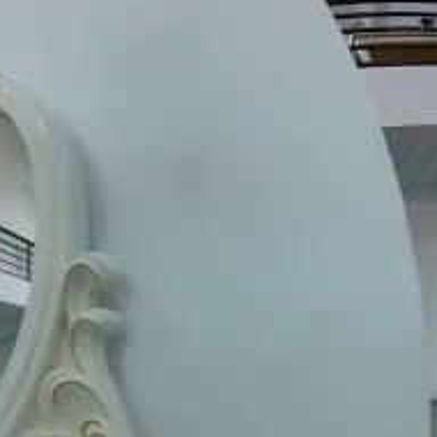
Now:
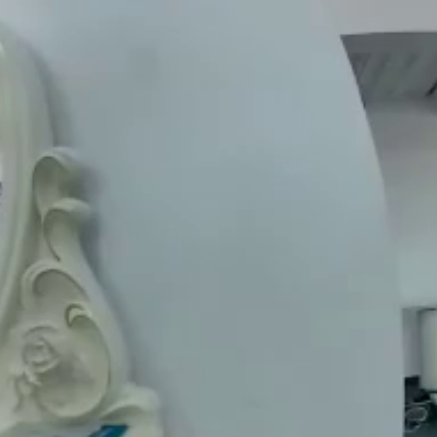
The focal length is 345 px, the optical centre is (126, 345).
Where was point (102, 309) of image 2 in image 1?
[121, 427]
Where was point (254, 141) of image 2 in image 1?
[294, 263]
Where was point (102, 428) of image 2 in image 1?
out of view
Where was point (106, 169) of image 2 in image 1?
[139, 276]
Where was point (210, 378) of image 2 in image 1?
out of view
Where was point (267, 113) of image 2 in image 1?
[310, 235]
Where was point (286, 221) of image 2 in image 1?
[321, 352]
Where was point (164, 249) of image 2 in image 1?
[192, 369]
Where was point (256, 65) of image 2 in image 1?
[302, 181]
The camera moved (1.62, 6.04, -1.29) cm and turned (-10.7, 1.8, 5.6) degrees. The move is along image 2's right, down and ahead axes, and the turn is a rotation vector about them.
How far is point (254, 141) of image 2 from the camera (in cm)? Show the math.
Same point in image 1: (294, 263)
Lens distortion: too large to triangulate
Estimated depth ≈ 34.6 cm
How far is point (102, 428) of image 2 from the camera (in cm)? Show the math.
Same point in image 1: out of view, so can't triangulate
Estimated depth ≈ 38.4 cm
